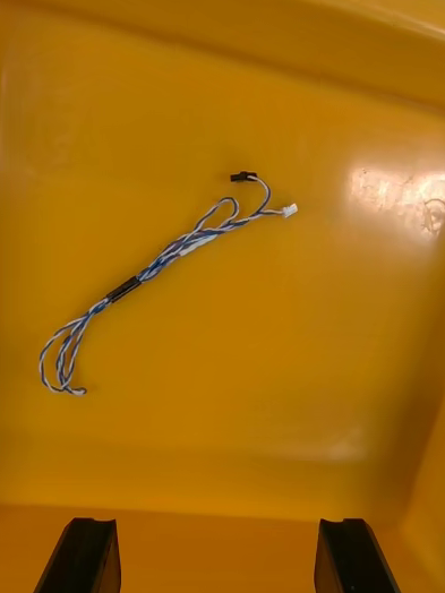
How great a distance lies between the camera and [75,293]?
0.24 m

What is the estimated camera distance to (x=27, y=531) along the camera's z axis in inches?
9.68

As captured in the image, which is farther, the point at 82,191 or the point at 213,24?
the point at 82,191

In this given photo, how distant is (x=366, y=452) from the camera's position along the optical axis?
11.53 inches

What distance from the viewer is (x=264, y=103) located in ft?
0.77

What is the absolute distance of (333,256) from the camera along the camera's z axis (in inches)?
10.16

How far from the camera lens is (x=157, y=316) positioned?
0.25 m

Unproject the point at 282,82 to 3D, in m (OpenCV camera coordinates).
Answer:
(0.031, -0.110, 0.233)

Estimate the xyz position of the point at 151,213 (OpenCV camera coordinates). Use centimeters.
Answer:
(-3.7, -4.3, 23.6)

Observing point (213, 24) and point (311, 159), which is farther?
point (311, 159)

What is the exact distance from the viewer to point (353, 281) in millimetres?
264

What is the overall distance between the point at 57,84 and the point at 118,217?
6.8 centimetres

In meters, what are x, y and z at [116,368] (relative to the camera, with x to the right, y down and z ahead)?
(-0.060, 0.041, 0.251)

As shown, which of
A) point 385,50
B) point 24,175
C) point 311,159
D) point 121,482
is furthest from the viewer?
point 121,482

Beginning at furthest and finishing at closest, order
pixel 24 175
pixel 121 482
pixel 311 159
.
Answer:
pixel 121 482, pixel 311 159, pixel 24 175

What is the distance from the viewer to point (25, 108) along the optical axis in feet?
0.71

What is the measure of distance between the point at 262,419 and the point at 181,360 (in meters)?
0.06

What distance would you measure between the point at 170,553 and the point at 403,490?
166 millimetres

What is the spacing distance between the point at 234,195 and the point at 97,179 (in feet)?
0.23

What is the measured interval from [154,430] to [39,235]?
12.8cm

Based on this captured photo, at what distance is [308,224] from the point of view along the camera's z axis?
252 mm

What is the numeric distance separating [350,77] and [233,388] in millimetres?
180

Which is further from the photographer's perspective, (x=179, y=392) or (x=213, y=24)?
(x=179, y=392)
